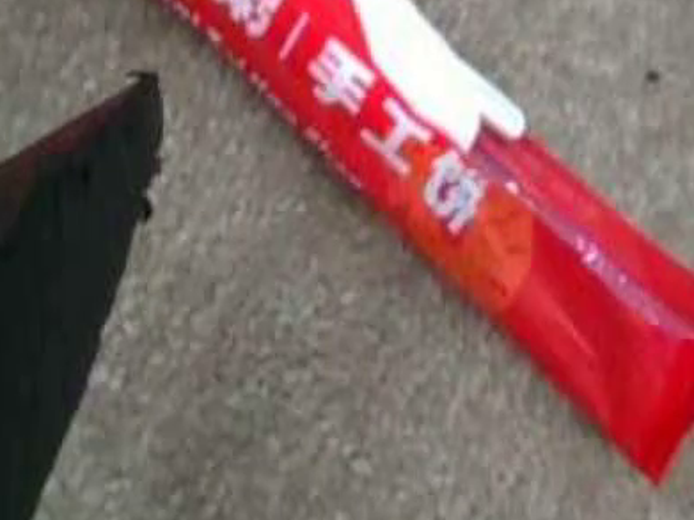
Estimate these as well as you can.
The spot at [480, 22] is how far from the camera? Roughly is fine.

9 inches.

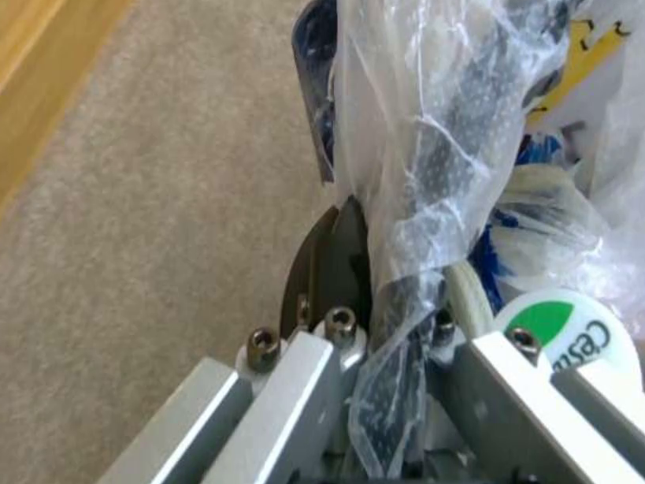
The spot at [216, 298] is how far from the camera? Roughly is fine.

17 inches.

